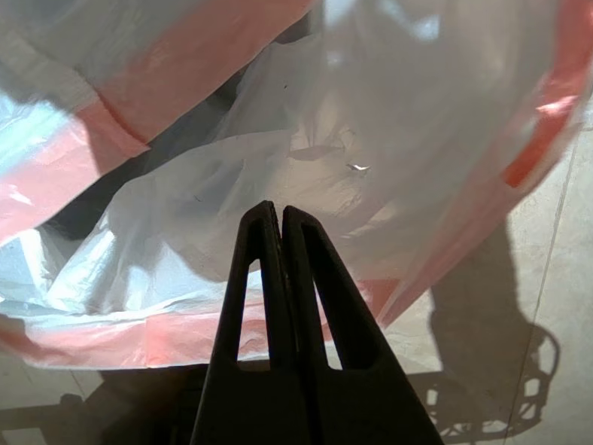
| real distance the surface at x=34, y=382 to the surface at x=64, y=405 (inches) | 2.3 |
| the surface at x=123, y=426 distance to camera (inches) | 27.5 |
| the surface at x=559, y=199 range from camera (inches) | 20.8 |
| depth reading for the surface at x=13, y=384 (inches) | 25.4 |
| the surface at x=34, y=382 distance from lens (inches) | 25.4 |
